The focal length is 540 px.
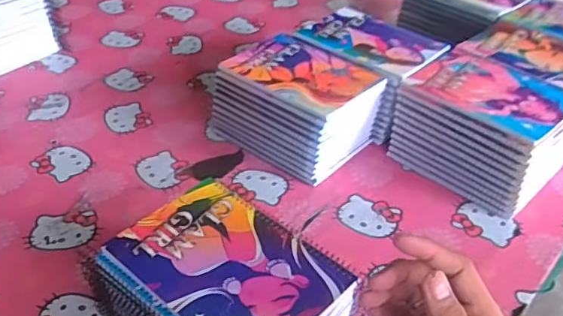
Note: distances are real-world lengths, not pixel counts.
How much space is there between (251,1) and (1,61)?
24.01 inches

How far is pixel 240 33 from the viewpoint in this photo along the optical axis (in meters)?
1.18

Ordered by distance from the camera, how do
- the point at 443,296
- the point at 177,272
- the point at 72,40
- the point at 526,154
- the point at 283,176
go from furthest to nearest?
the point at 72,40, the point at 283,176, the point at 526,154, the point at 177,272, the point at 443,296

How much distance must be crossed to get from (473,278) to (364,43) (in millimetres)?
607

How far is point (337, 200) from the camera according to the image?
0.76m

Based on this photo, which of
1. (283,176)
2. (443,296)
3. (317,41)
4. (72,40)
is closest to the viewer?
(443,296)

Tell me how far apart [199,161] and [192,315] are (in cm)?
39.0

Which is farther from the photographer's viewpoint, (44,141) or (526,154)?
(44,141)

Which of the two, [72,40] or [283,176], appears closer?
[283,176]

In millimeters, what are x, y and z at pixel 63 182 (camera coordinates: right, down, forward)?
(-315, 35, 749)

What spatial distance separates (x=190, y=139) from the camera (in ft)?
2.79

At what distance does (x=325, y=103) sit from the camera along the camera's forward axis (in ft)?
2.45

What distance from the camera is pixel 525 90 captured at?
812mm

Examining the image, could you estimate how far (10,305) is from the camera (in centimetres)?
57.2

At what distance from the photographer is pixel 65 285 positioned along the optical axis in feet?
1.98

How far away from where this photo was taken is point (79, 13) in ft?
3.97

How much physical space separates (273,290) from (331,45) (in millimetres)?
508

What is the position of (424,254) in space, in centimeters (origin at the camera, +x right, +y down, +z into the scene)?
(9.1, 6.3, 35.1)

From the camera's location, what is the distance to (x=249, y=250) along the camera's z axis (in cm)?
50.7

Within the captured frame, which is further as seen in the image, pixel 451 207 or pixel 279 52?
pixel 279 52

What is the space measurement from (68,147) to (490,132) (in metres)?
0.60

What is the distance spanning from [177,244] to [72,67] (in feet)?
2.12

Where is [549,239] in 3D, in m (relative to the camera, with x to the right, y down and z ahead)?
(0.352, 0.110, 0.746)
